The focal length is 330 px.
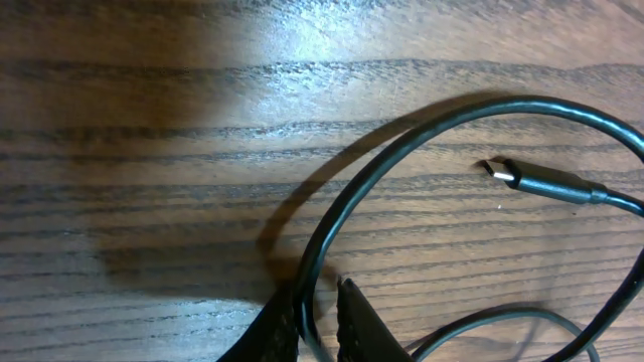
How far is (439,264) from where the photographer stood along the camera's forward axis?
4.47 inches

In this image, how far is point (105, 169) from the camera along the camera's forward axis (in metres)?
0.07

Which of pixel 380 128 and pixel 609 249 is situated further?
pixel 609 249

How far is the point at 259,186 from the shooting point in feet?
0.26

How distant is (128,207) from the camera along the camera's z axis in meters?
0.07

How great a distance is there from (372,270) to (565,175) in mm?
76

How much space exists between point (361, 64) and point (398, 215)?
4.6 cm

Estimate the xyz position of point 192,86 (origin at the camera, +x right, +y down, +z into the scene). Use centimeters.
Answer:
(-2.7, -2.0, 6.7)

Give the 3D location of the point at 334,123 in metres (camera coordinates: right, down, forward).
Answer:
(0.003, -0.014, 0.080)

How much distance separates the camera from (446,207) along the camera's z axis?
4.09 inches

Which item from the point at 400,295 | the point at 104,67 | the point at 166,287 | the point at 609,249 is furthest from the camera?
the point at 609,249

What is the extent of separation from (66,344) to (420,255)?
10.1 centimetres

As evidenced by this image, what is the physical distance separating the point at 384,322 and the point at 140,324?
77 millimetres

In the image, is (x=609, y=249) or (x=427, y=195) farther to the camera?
(x=609, y=249)

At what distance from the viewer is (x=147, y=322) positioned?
85 millimetres

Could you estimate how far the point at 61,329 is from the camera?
7.8 centimetres

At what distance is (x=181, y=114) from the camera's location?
0.07m
